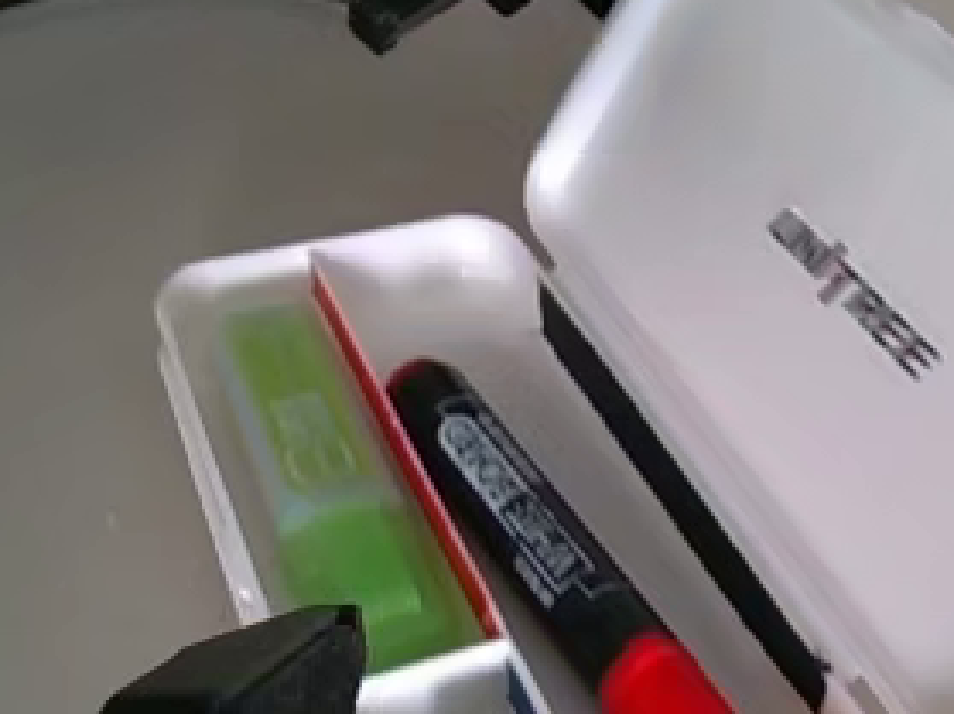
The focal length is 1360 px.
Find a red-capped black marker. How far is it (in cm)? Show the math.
Location: (661, 698)
Opposite edges: (546, 619), (616, 564)
Size in the image = sqrt((616 - 546)^2 + (619 - 564)^2) = 89 px
Actual size ≈ 1.6 cm
Distance = focal length * actual size / size in the image = 1360 * 1.6 / 89 = 24.4 cm
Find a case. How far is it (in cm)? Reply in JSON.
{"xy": [887, 380], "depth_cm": 24.0}
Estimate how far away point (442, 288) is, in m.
0.323
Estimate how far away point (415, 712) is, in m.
0.229
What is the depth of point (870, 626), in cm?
23.1
